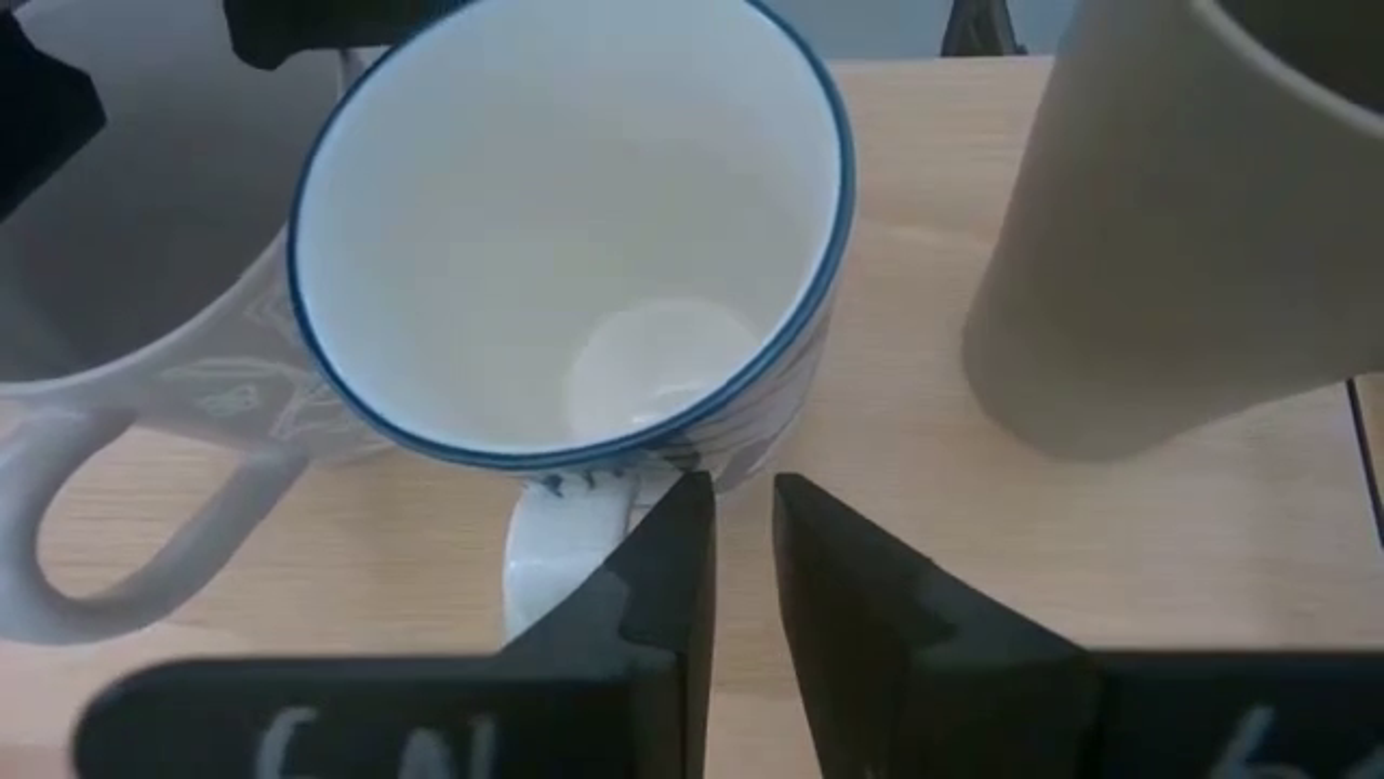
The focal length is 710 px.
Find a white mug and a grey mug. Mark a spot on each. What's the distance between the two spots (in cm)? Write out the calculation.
White mug: at (569, 226), depth ~ 14.3 cm
Grey mug: at (204, 360), depth ~ 12.6 cm
Gap across the image ~ 6.9 cm
Depth gap = 14.3 - 12.6 = 1.7 cm
Straight-line distance = sqrt(gap across the image**2 + depth gap**2) = sqrt(6.9**2 + 1.7**2) = 7.1 cm
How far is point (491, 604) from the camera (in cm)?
18.9
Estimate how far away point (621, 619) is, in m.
0.06
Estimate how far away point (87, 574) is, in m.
0.21
